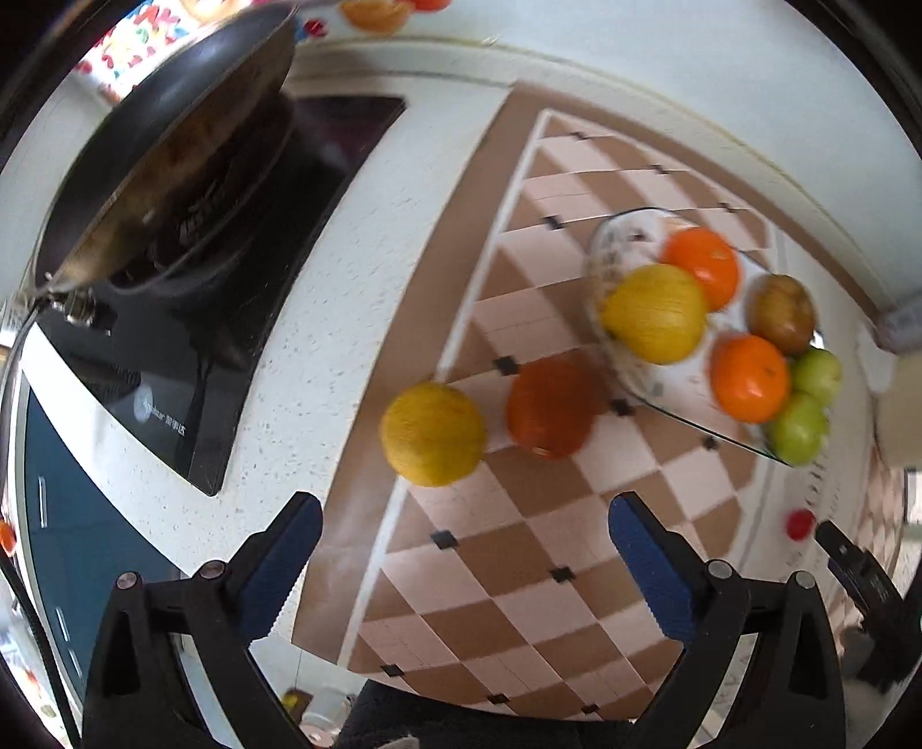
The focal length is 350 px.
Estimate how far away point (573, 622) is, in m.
0.210
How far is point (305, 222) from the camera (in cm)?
25.0
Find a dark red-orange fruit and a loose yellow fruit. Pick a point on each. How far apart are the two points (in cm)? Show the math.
Dark red-orange fruit: pixel (551, 407), depth ≈ 18.2 cm
Loose yellow fruit: pixel (434, 434), depth ≈ 18.0 cm
Difference in the image plane ≈ 6.3 cm
Depth difference = 18.2 - 18.0 = 0.2 cm
Total distance = √(difference in the image plane² + depth difference²) = √(6.3² + 0.2²) = 6.3 cm
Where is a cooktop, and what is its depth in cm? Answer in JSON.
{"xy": [173, 375], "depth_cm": 23.5}
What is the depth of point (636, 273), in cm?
18.4
